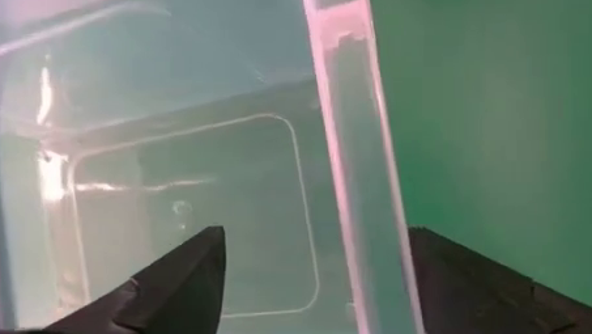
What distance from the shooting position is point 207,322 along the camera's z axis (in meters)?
0.085

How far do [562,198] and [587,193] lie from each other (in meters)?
0.010

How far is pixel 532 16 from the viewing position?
0.676 ft

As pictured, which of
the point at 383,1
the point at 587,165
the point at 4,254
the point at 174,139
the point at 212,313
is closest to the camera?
the point at 212,313

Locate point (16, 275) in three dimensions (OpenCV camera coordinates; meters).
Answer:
(-0.194, 0.075, 0.283)

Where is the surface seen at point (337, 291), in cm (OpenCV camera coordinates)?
(2.2, 6.6, 22.6)

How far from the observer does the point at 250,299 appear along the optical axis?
0.239 meters

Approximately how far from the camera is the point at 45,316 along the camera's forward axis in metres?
0.276

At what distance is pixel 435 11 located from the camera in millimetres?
217

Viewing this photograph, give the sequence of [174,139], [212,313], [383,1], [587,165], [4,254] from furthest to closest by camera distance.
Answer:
[4,254]
[174,139]
[383,1]
[587,165]
[212,313]

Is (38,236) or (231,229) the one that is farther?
(38,236)

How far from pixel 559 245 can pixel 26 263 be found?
1.049ft

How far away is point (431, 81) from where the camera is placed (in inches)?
8.53

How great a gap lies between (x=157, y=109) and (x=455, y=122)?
0.168 metres

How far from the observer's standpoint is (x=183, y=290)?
7.1 cm

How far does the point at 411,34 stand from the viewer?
220mm

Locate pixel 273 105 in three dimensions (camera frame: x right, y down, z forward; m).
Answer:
(-0.013, -0.034, 0.237)

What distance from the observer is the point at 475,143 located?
0.210 meters

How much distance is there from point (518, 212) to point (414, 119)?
0.216 ft

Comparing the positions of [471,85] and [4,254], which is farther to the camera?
[4,254]

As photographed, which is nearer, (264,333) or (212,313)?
(212,313)

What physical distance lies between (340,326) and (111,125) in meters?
0.183

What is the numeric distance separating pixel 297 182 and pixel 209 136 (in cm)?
5.9
